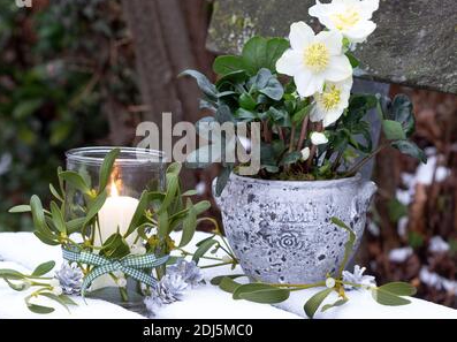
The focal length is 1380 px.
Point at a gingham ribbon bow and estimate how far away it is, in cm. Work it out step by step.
Location: (115, 265)
Opposite edges: (63, 258), (164, 263)
Apparent size = √((164 − 63)² + (263 − 258)²) = 101 px
Real size ≈ 10.9 cm
Depth = focal length × real size ÷ apparent size = 1380 × 10.9 ÷ 101 = 148.9 cm
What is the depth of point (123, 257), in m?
1.51
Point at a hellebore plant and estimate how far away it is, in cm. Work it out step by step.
Location: (306, 97)
Opposite edges: (198, 122), (408, 97)
Apparent size = √((408 − 198)² + (122 − 97)²) = 211 px
Real size ≈ 22.9 cm
Depth = focal length × real size ÷ apparent size = 1380 × 22.9 ÷ 211 = 149.8 cm
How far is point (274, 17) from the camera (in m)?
1.81
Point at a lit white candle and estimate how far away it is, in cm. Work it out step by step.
Location: (113, 222)
Opposite edges: (98, 288), (114, 182)
Apparent size = √((114 − 98)² + (288 − 182)²) = 107 px
Real size ≈ 11.9 cm
Depth = focal length × real size ÷ apparent size = 1380 × 11.9 ÷ 107 = 153.5 cm
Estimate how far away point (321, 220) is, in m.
1.49
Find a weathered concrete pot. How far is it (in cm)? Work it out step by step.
Location: (292, 225)
Opposite edges: (226, 233), (365, 215)
Apparent size = √((365 − 226)² + (233 − 215)²) = 140 px
Real size ≈ 15.3 cm
Depth = focal length × real size ÷ apparent size = 1380 × 15.3 ÷ 140 = 150.8 cm
